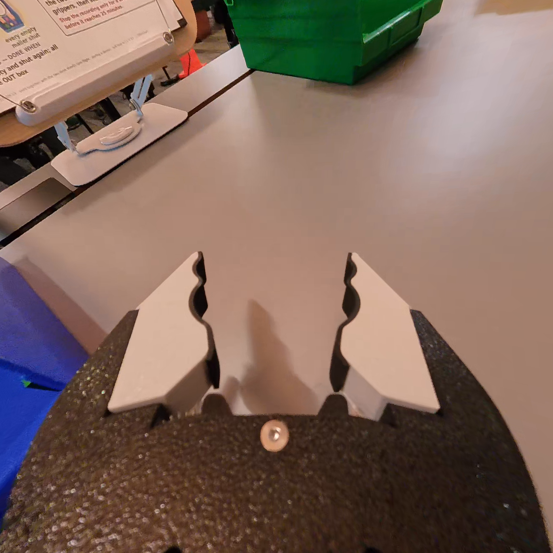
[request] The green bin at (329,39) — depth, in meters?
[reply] It's about 0.330 meters away.
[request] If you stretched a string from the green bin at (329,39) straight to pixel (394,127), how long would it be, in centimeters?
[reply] Around 17.9 centimeters, point to point.
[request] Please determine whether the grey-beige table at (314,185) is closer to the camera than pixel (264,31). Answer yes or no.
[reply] yes
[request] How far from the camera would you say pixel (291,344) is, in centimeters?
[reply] I'd estimate 16.7 centimeters.
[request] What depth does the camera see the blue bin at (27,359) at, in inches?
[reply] It's roughly 4.6 inches from the lens.
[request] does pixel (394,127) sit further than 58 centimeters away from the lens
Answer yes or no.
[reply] no
